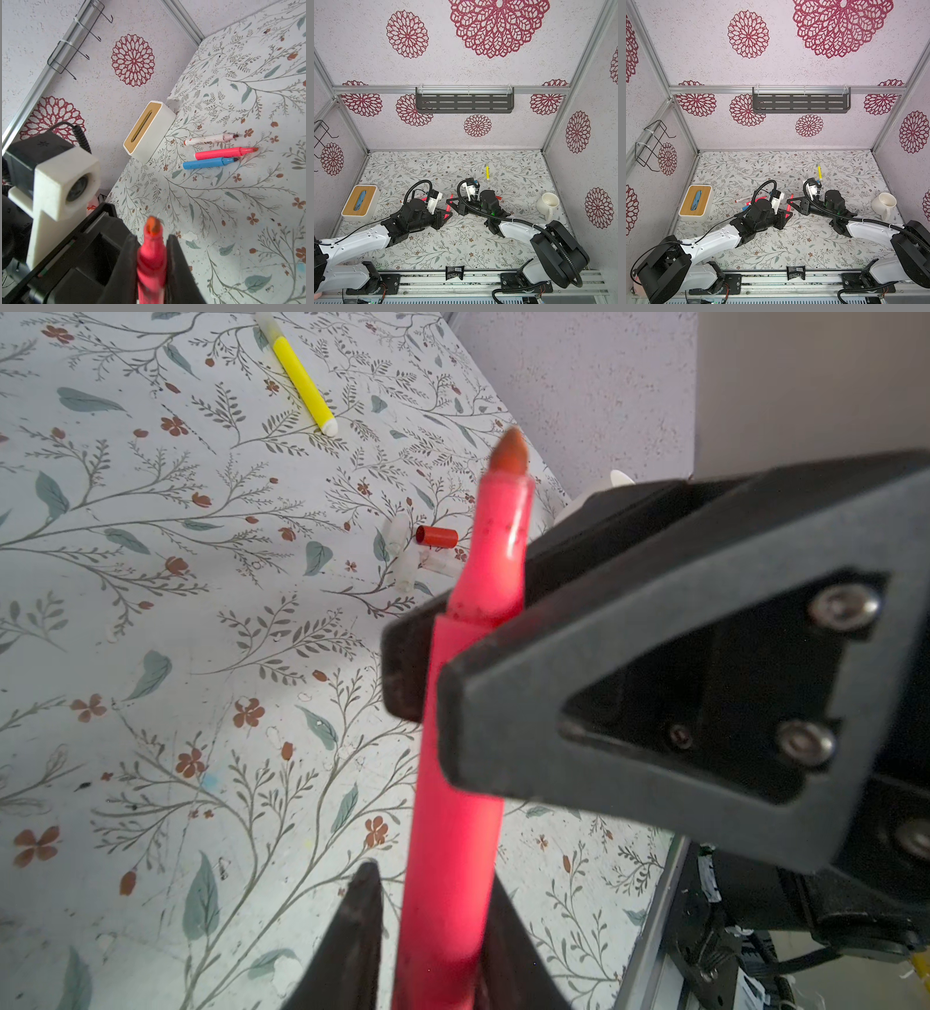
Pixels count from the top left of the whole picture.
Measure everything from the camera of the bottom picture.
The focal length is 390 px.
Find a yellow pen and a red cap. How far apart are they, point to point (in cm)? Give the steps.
Yellow pen: at (302, 380), depth ≈ 35.0 cm
Red cap: at (438, 538), depth ≈ 35.6 cm
Offset in the image plane ≈ 17.7 cm
Depth offset = 35.6 - 35.0 = 0.6 cm
Distance = √(offset in the image plane² + depth offset²) = √(17.7² + 0.6²) = 17.7 cm
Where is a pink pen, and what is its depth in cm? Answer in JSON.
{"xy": [496, 543], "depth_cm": 5.8}
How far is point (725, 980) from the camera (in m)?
0.314
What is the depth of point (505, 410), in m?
0.598
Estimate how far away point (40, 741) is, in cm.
16.9
